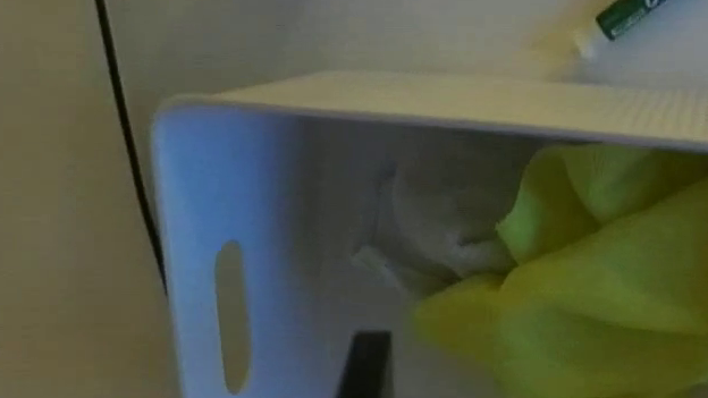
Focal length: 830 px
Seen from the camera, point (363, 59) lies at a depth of 22 inches.
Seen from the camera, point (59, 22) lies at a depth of 26 inches.
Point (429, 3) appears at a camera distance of 21 inches.
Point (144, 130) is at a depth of 26 inches.
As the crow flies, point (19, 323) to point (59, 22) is 11 inches.
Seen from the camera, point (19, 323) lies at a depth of 31 inches.
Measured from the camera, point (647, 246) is 17 inches away.
